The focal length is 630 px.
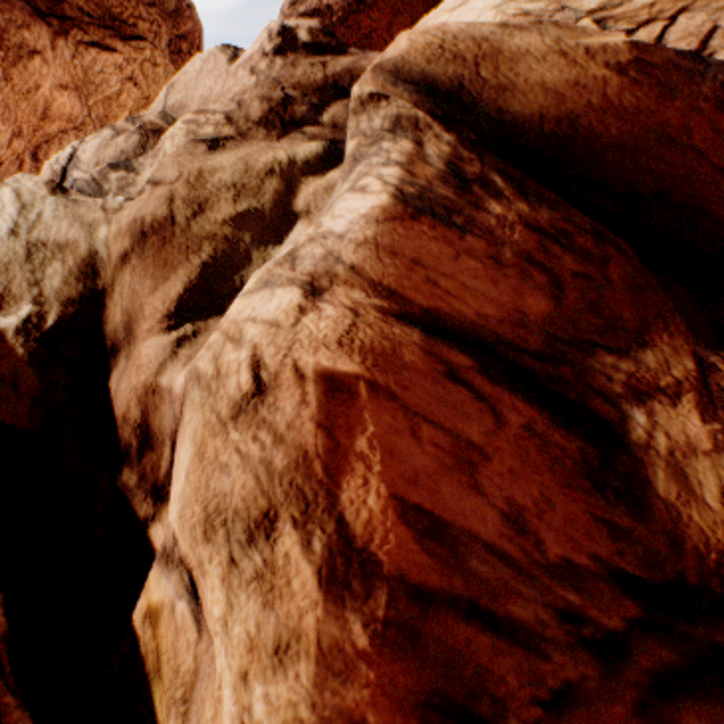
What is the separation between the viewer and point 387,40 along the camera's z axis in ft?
173

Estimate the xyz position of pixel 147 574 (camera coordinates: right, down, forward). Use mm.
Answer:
(-2513, 2454, 7268)

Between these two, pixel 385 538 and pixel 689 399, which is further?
pixel 689 399

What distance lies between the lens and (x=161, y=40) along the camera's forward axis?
3180 centimetres

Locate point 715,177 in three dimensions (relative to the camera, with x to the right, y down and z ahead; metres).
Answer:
(3.78, -2.05, 7.45)

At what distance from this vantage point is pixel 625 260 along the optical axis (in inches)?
276

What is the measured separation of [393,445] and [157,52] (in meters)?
30.7

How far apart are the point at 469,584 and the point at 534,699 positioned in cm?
85

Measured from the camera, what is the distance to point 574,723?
4720 millimetres

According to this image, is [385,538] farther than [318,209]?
No

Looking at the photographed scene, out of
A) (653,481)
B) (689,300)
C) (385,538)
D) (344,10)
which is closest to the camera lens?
(385,538)

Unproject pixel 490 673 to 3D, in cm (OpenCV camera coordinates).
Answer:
(82, 205, 455)

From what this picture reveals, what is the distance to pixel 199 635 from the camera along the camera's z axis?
18.6ft

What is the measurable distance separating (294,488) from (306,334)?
45.0 inches

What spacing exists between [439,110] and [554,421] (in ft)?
12.1

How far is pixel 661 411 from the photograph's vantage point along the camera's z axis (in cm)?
639

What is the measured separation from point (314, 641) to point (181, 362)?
148 inches

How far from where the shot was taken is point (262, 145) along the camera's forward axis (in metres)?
9.22

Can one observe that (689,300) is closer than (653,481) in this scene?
No

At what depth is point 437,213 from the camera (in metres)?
6.54

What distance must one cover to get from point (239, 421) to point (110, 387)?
4.16 m

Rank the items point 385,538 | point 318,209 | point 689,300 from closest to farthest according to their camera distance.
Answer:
point 385,538 → point 689,300 → point 318,209

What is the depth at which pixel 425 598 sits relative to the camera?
448cm
